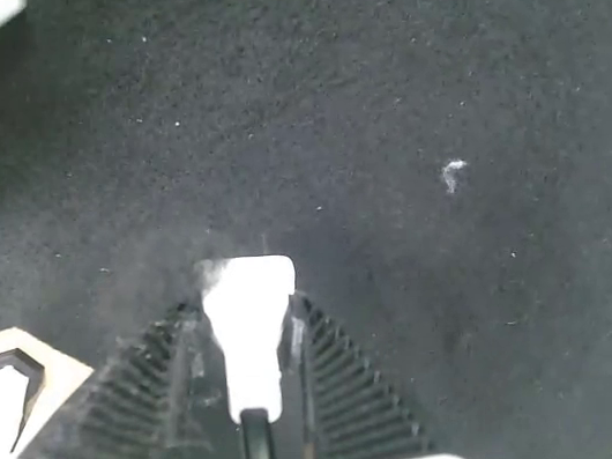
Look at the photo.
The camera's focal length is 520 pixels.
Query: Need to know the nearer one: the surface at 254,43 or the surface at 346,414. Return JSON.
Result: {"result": "surface at 346,414"}
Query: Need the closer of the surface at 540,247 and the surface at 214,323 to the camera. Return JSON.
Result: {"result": "surface at 214,323"}
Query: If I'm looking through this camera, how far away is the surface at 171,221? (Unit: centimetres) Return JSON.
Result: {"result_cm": 19.6}
